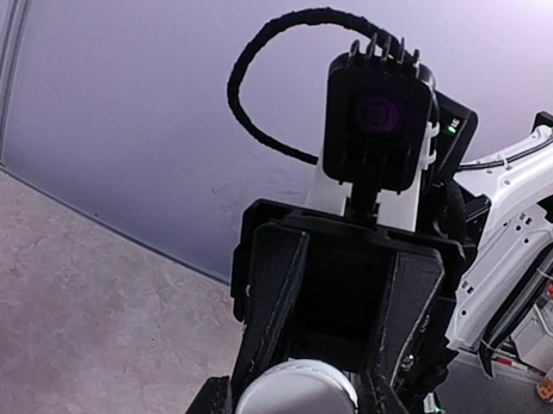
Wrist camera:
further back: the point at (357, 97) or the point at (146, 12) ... the point at (146, 12)
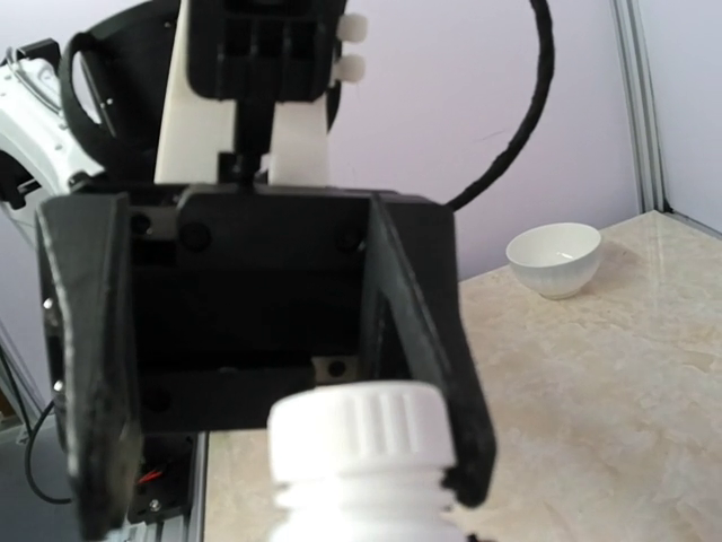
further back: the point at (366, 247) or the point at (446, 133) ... the point at (446, 133)
